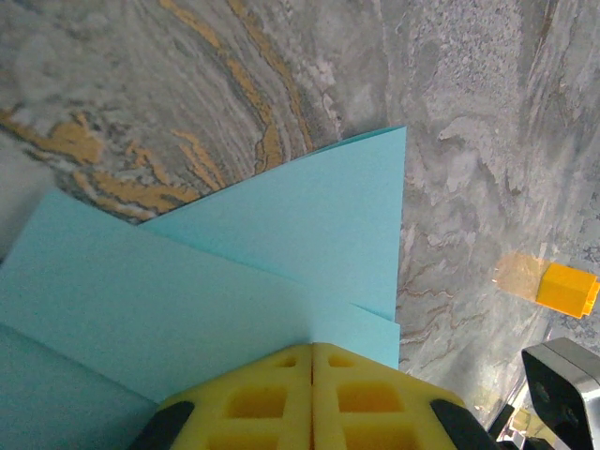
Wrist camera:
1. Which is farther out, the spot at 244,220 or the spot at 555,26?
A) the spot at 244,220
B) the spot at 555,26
B)
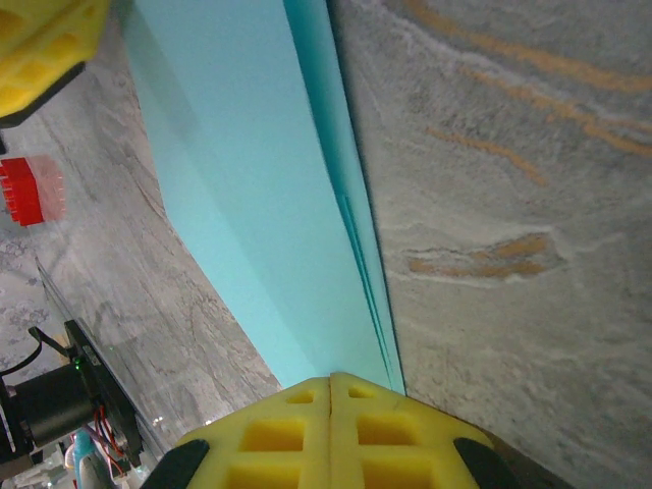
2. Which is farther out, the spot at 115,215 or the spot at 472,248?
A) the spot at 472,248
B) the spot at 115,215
B)
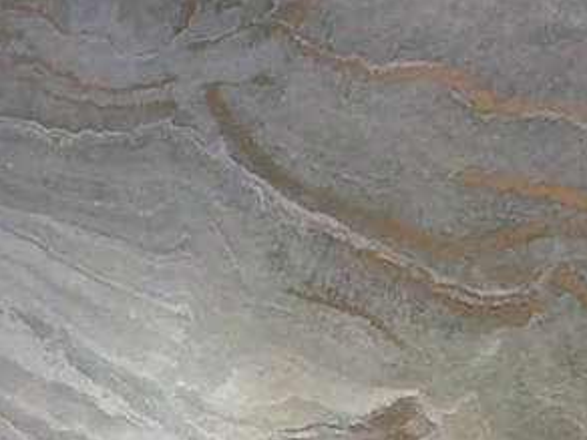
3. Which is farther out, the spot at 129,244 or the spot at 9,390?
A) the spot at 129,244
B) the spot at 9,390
B)
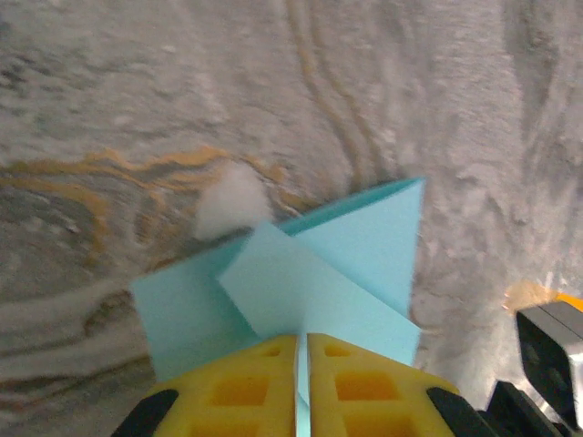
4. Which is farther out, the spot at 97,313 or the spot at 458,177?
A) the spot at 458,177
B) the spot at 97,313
A)
